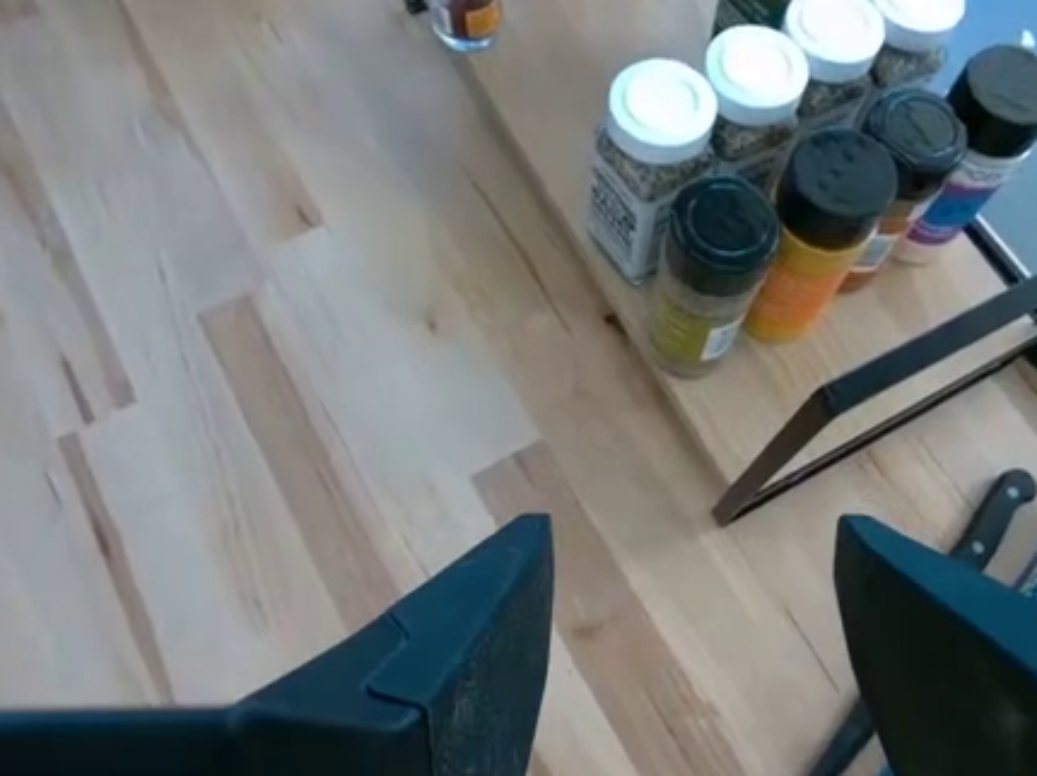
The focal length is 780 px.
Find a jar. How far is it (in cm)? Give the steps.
Position in the image: (724, 230)
Opposite edges: (664, 267), (756, 287)
Span in pixels = √((756 − 664)² + (287 − 267)²) = 94 px
Physical span ≈ 3.8 cm
Distance = focal length × physical span / span in pixels = 780 × 3.8 / 94 = 31.5 cm
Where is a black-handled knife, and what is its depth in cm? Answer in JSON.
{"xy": [1014, 490], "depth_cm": 42.5}
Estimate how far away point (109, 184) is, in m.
0.46
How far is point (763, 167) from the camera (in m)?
0.36
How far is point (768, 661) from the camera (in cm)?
39.3
